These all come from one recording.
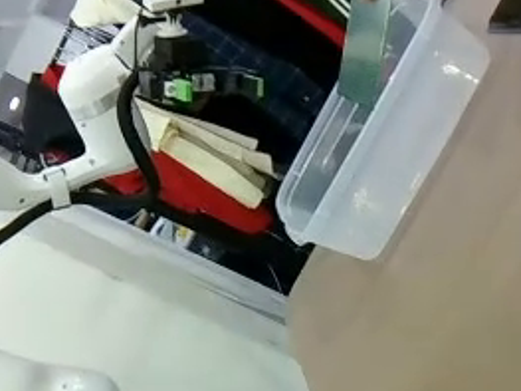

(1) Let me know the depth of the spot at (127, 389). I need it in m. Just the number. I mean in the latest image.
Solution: 2.0
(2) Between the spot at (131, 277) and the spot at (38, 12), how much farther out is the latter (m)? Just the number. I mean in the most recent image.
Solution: 4.3
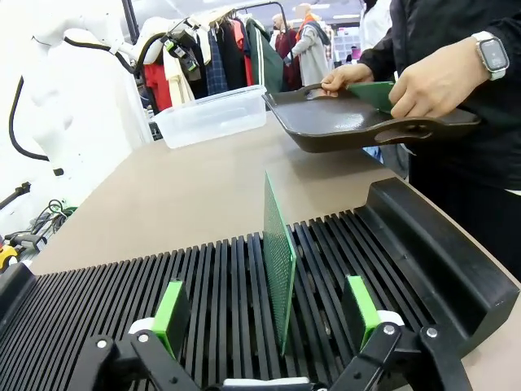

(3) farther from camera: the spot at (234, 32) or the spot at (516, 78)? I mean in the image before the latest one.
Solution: spot at (234, 32)
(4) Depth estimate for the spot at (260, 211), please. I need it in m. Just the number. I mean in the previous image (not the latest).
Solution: 2.2
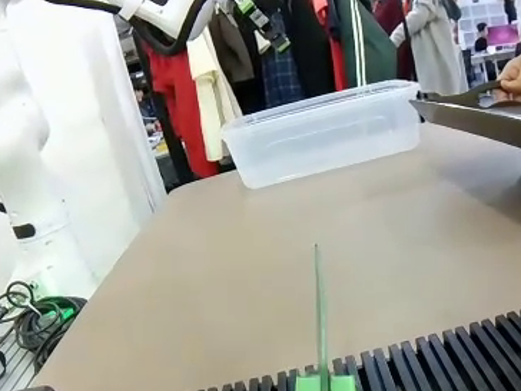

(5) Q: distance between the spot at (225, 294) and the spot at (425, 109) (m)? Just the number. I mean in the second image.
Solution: 0.3
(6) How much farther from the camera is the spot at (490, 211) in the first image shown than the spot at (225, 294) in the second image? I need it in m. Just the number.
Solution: 0.4
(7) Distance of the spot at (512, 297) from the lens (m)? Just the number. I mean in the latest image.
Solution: 0.3
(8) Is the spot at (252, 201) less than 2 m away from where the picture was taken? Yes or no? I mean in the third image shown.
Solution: Yes
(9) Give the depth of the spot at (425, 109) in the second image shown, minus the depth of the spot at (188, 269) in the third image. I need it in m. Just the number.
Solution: -0.2
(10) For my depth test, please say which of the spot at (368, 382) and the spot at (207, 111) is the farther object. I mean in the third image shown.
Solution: spot at (207, 111)
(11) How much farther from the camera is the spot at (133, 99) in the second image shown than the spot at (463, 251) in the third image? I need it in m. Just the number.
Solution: 1.6
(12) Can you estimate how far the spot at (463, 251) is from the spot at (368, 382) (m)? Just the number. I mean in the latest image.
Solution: 0.2
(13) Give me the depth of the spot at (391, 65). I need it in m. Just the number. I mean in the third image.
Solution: 1.9
